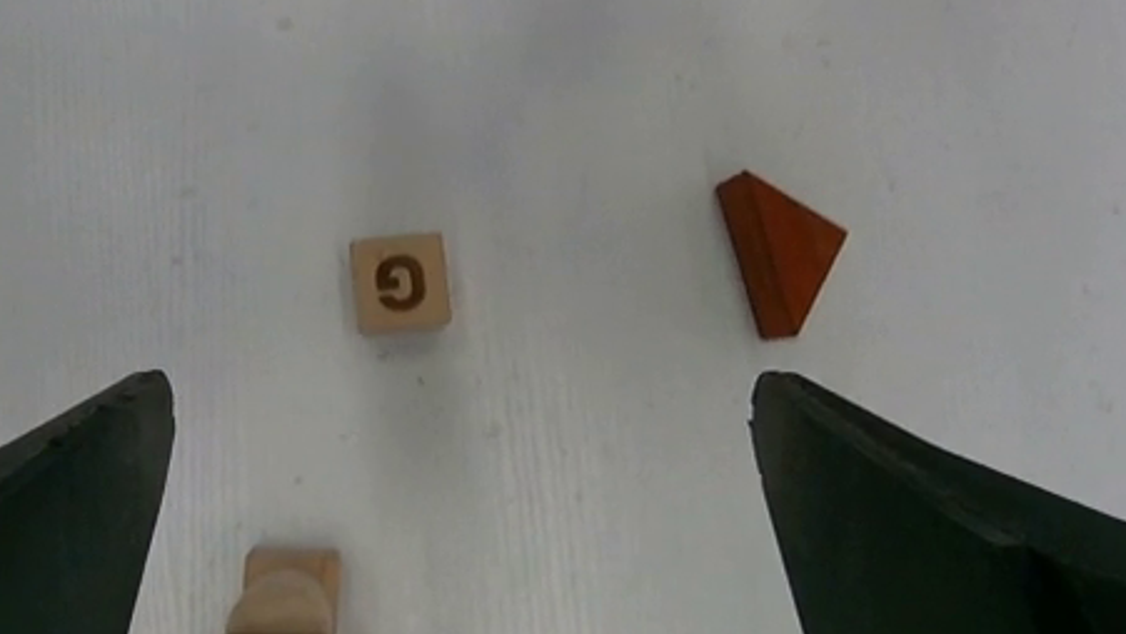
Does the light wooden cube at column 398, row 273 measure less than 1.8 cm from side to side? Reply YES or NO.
NO
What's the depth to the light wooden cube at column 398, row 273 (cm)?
31.2
